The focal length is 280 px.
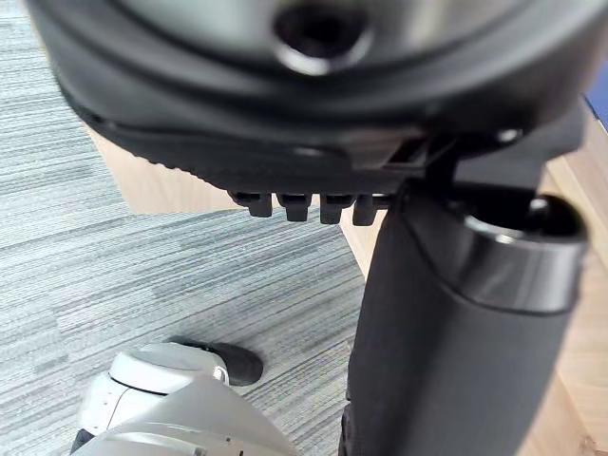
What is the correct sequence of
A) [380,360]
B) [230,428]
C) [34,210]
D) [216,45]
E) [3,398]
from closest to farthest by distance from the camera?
[216,45], [380,360], [230,428], [3,398], [34,210]

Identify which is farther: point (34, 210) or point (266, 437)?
point (34, 210)

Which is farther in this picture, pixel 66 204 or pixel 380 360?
pixel 66 204

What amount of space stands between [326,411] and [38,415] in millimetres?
497

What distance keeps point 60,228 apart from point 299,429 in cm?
59.8

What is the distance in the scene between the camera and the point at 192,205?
54.1 centimetres

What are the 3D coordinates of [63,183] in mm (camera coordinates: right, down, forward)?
(-492, -115, 553)

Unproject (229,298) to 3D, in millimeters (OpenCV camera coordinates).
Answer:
(-178, 116, 587)

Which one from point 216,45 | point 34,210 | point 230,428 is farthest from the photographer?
point 34,210

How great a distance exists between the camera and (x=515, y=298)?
4.2 cm

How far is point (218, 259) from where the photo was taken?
60.1cm

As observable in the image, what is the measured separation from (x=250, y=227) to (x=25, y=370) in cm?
45.1

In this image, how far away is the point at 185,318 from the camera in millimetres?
554

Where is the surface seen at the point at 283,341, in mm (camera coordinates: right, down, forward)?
(-67, 208, 596)

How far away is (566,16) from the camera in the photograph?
33mm

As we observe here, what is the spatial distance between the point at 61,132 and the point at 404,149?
780 mm

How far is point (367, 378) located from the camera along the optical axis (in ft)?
0.216

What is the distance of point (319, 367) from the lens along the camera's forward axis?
1.985 ft

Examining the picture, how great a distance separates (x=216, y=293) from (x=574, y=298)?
0.599 meters

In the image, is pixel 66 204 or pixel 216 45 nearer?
pixel 216 45

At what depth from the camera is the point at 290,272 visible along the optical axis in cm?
64.1

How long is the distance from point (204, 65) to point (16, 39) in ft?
3.130

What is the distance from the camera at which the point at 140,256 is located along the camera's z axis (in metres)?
0.559
